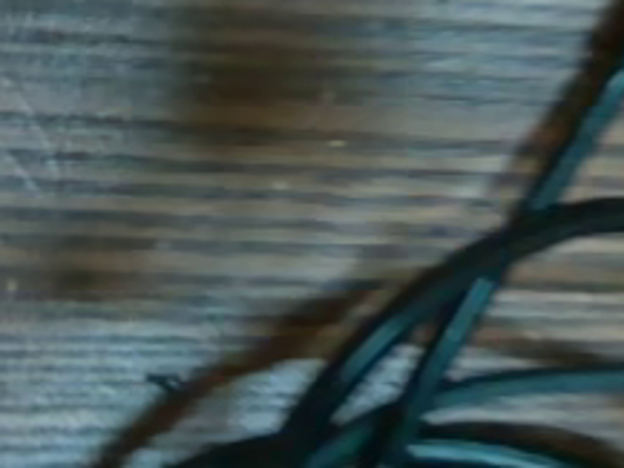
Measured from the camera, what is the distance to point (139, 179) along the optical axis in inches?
5.05

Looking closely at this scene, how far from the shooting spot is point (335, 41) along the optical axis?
0.408 ft

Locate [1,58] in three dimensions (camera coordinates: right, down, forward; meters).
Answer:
(-0.037, -0.021, 0.124)

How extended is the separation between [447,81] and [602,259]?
35 millimetres

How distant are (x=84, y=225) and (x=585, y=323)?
7.1 centimetres

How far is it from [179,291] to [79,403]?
2.1 centimetres

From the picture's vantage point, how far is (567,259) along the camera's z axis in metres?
0.132

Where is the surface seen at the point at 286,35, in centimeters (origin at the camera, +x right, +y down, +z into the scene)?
(-0.3, -2.5, 12.4)

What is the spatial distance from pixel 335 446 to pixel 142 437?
2.7 centimetres

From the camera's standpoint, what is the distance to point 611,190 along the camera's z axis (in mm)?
130

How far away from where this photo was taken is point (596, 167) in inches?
5.08

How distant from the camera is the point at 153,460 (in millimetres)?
138

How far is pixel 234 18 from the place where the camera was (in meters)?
0.123

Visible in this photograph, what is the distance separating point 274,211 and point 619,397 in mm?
59

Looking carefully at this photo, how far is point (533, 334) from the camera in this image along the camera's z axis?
0.443ft

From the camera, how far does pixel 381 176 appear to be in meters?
0.129

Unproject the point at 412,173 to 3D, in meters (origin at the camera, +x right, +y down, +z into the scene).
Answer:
(0.014, -0.008, 0.129)

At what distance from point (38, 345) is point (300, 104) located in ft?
0.156
